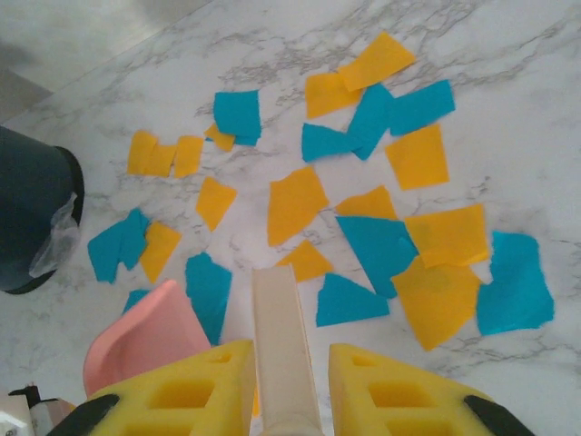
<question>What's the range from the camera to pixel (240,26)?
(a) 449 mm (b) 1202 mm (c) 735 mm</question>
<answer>(a) 449 mm</answer>
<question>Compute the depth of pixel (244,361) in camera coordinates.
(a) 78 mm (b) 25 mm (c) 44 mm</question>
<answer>(a) 78 mm</answer>
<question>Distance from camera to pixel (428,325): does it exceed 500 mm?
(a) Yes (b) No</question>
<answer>(b) No</answer>
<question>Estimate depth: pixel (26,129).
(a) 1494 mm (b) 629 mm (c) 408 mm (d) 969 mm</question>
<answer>(b) 629 mm</answer>
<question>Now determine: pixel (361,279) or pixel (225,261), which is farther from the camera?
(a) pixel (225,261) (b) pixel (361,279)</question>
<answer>(a) pixel (225,261)</answer>
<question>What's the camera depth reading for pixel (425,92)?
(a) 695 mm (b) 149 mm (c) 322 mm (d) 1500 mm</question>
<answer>(c) 322 mm</answer>
